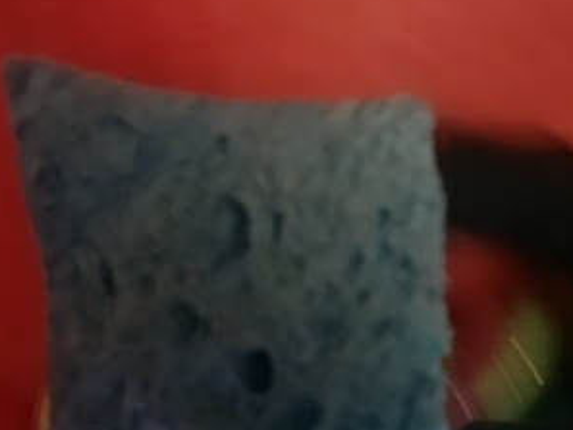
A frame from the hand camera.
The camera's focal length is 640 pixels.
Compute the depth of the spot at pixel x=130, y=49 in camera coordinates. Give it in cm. approximately 9.7 cm
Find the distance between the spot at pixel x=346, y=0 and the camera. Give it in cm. approximately 9.9 cm
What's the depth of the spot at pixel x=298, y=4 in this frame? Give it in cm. approximately 9.9 cm
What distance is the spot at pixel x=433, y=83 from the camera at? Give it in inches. approximately 4.1 in
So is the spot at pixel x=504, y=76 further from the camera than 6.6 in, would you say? nope
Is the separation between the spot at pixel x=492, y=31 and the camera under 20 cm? yep
